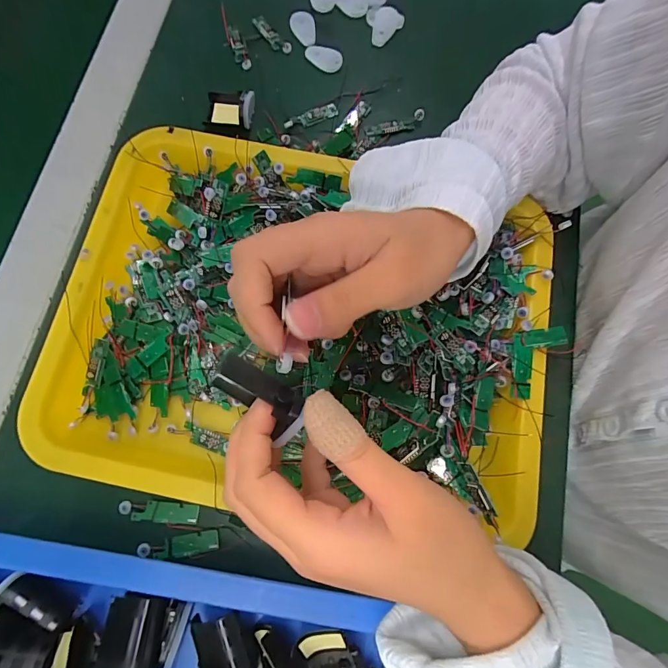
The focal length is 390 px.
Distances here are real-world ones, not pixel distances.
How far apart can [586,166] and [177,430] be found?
329 mm

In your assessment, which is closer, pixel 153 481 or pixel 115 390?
pixel 153 481

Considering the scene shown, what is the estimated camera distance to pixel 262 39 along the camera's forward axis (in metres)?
0.374

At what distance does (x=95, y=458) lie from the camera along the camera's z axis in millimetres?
228

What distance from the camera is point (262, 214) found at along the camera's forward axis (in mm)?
280

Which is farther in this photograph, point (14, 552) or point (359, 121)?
point (359, 121)

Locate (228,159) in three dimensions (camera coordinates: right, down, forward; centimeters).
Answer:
(-8.4, -13.6, 30.2)

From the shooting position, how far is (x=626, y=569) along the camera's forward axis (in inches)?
9.67

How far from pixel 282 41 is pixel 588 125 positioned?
0.276 m

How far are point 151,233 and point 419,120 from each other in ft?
0.817

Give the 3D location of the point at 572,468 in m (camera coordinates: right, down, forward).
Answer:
(0.176, 0.101, 0.298)

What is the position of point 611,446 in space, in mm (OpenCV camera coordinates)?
(175, 72, 257)

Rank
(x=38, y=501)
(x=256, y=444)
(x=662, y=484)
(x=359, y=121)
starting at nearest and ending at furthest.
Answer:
(x=256, y=444)
(x=662, y=484)
(x=38, y=501)
(x=359, y=121)

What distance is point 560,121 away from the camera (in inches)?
10.58

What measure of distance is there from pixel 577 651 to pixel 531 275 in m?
0.219

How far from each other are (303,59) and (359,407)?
1.068 feet

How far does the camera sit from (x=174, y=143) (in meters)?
0.301

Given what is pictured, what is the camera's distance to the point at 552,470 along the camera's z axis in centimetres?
27.8

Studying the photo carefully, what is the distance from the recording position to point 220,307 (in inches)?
11.18

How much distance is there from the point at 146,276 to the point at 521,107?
27.3 centimetres

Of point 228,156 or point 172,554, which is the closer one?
point 172,554

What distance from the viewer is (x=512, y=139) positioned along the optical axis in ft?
0.802

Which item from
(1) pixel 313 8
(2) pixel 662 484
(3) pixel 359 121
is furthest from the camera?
(1) pixel 313 8
